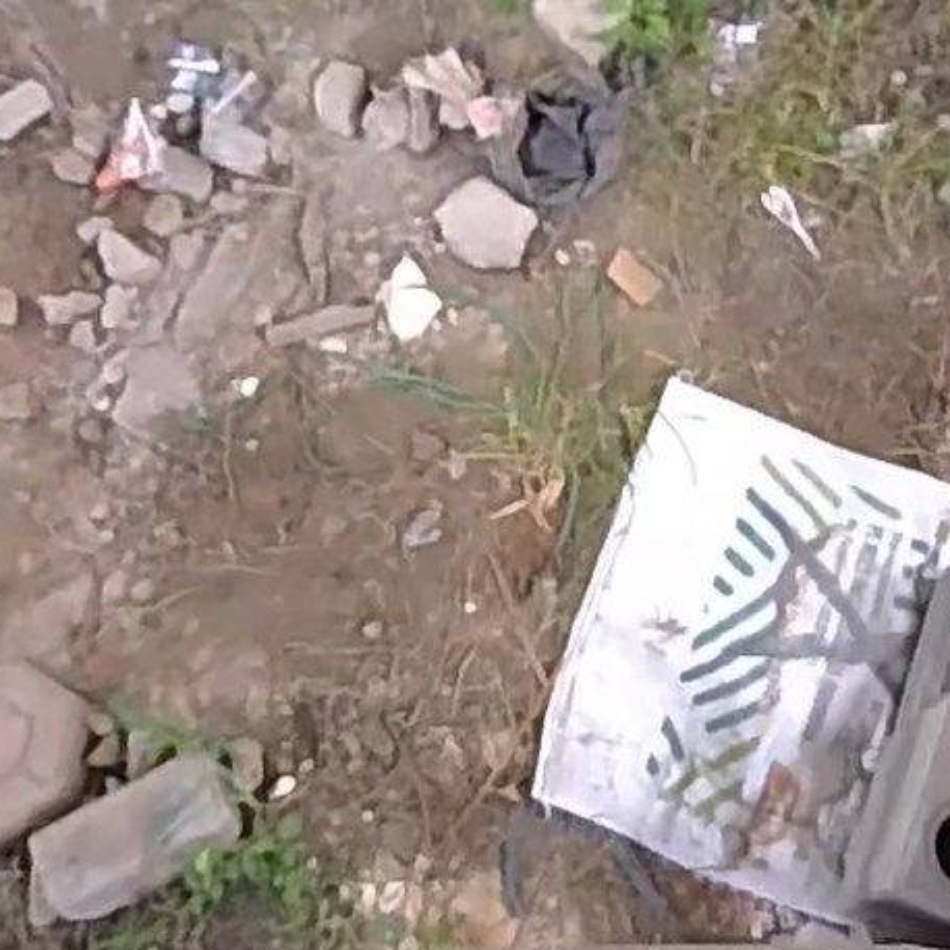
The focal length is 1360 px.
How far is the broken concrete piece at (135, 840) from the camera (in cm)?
149.0
